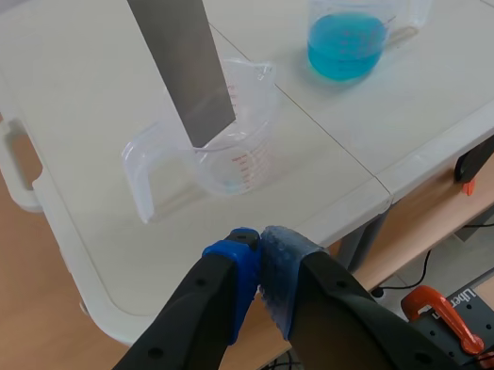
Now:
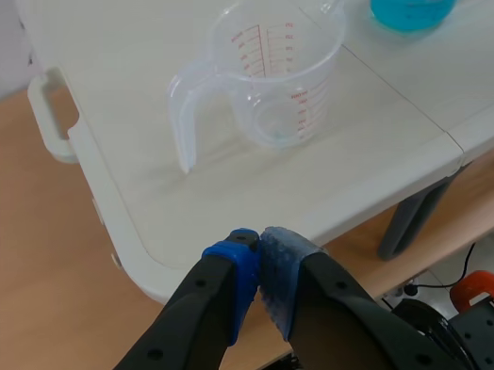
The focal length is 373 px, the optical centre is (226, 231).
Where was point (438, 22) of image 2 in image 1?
[367, 71]
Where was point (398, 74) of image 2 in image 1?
[333, 122]
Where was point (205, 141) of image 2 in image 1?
[163, 190]
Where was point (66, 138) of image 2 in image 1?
[30, 189]
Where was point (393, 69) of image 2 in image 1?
[329, 116]
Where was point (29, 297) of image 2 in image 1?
[2, 334]
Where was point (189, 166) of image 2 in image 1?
[147, 216]
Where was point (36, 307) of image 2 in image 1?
[10, 344]
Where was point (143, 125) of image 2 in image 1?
[104, 176]
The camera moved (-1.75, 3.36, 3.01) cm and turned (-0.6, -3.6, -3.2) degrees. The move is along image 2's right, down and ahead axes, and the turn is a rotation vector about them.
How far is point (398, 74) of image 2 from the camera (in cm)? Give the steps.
Match in image 1: (333, 122)
Lens distortion: small
Without the rotation = (333, 122) rotated by (0.6, 3.6, 3.2) degrees = (365, 122)
Shift in y = 122 - 74 = 48 px
Pixels from centre = 122 - 231 = -109 px
Depth = (focal length · move down - pixels from centre · move ahead) / shift = (373 · 3.36 - (-109) · 3.01) / 48 = (1253.28 - (-328.09)) / 48 = 1581.37 / 48 = 32.9 cm
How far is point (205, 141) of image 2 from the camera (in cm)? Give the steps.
Match in image 1: (163, 190)
Lens distortion: small
Without the rotation = (163, 190) rotated by (0.6, 3.6, 3.2) degrees = (189, 184)
Shift in y = 184 - 141 = 43 px
Pixels from centre = 184 - 231 = -47 px
Depth = (focal length · move down - pixels from centre · move ahead) / shift = (373 · 3.36 - (-47) · 3.01) / 43 = (1253.28 - (-141.47)) / 43 = 1394.75 / 43 = 32.4 cm
